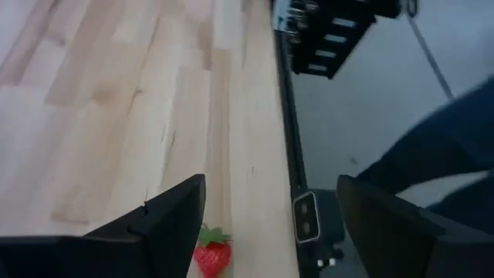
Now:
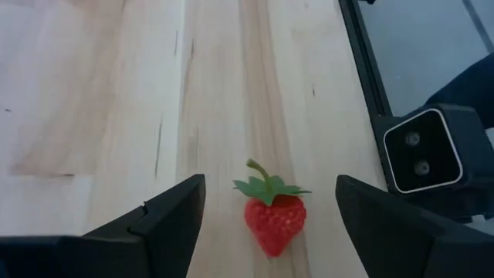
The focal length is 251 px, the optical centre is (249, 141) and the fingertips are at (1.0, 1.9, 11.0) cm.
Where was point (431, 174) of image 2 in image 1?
[309, 232]
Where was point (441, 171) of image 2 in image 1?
[312, 231]
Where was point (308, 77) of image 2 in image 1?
[250, 160]
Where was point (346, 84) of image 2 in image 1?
[277, 163]
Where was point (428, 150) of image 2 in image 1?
[309, 217]
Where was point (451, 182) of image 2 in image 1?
[315, 238]
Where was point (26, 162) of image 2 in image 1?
[60, 211]
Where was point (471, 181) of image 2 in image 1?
[323, 238]
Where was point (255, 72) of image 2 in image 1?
[214, 155]
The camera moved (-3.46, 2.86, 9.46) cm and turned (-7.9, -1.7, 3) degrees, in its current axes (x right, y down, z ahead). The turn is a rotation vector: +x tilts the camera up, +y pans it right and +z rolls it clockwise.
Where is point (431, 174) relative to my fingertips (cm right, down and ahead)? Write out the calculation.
Match in image 1: (309, 232)
Lens distortion: small
Without the rotation = (309, 232) rotated by (7.9, 1.7, -3) degrees = (318, 192)
Parallax in x = 318 - 431 = -113 px
Pixels from centre = 318 - 249 = 69 px
Depth = (focal length * move right - pixels from centre * move ahead) / parallax = (251 * (-3.46) - 69 * 9.46) / (-113) = (-868.46 - 652.74) / (-113) = -1521.2 / (-113) = 13.5 cm
Right of the camera ~ 10.0 cm
Down from the camera ~ 1.8 cm
From the fingertips = (right, down, depth) - fingertips = (10.0, 1.8, 13.5) - (1.0, 1.9, 11.0) = (9.0, -0.1, 2.5) cm
Would closing now pinch that exact spot? no
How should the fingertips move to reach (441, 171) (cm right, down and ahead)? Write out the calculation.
Match in image 1: (312, 231)
Lens distortion: small
Without the rotation = (312, 231) rotated by (7.9, 1.7, -3) degrees = (321, 191)
Parallax in x = 321 - 441 = -120 px
Pixels from centre = 321 - 249 = 72 px
Depth = (focal length * move right - pixels from centre * move ahead) / parallax = (251 * (-3.46) - 72 * 9.46) / (-120) = (-868.46 - 681.12) / (-120) = -1549.58 / (-120) = 12.9 cm
Right of the camera = (x - centre x) * depth / focal length = (441 - 249) * 12.9 / 251 = 9.9 cm
Down from the camera = (y - centre y) * depth / focal length = (171 - 141) * 12.9 / 251 = 1.5 cm
From the fingertips = (right, down, depth) - fingertips = (9.9, 1.5, 12.9) - (1.0, 1.9, 11.0) = (8.9, -0.4, 1.9) cm
Would closing now pinch that exact spot? no
